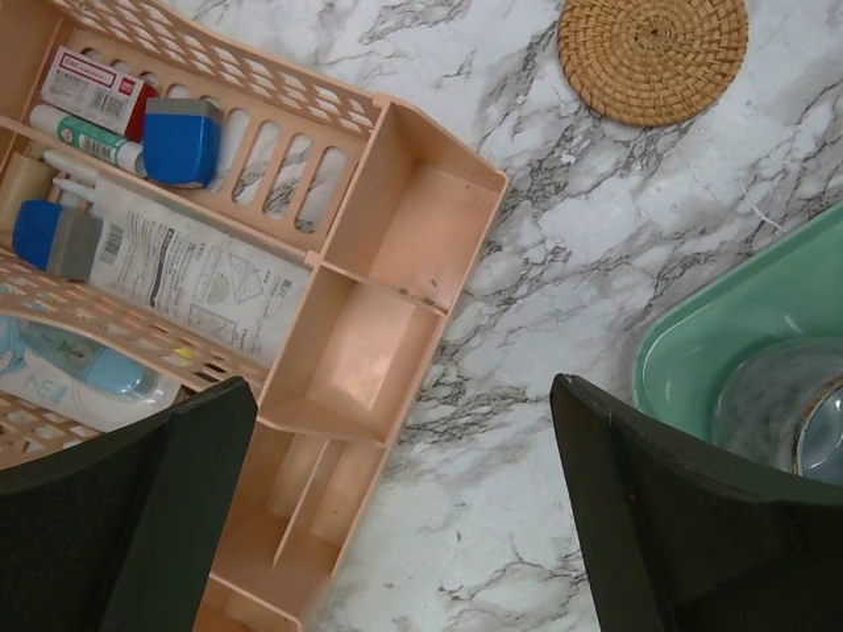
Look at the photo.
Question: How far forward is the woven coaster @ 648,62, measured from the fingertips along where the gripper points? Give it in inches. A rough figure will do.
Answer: The gripper's remaining advance to be level with the woven coaster @ 648,62 is 9 in.

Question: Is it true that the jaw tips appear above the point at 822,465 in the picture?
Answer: Yes.

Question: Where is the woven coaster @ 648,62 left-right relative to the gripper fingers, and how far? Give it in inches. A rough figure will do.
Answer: Measured sideways from the fingers, the position of the woven coaster @ 648,62 is 6 in to the right.

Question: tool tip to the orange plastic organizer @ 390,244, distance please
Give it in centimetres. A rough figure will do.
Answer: Measured at the fingertips, my distance to the orange plastic organizer @ 390,244 is 19 cm.

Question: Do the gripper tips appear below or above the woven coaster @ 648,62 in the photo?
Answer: In the photo, the gripper tips are below the woven coaster @ 648,62.

